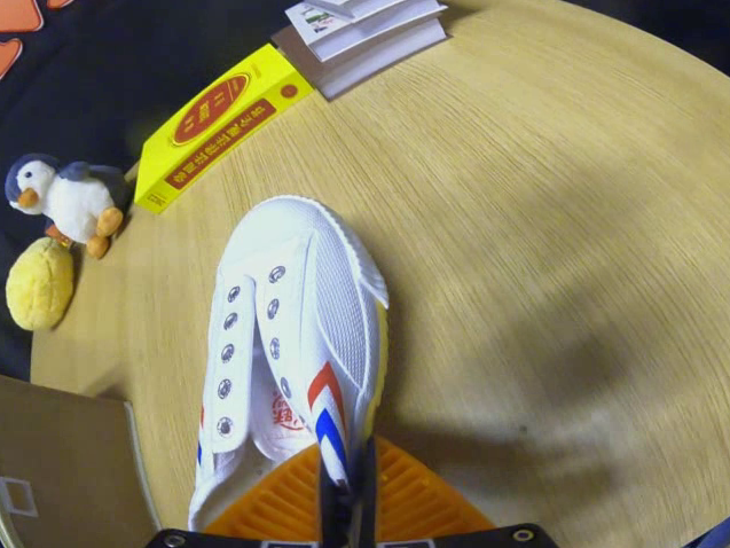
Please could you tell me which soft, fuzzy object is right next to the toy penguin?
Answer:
A round yellow plush object is next to the toy penguin.
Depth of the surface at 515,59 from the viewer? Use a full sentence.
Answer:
The camera is separated from the surface at 515,59 by 25.8 centimetres.
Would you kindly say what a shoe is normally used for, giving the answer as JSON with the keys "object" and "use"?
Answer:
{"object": "shoe", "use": "worn on the foot to protect it while walking"}
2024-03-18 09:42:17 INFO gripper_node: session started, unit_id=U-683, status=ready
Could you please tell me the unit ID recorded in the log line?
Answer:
The unit ID recorded in the log line is U-683.
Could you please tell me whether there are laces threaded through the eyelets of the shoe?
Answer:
No, there are no laces.
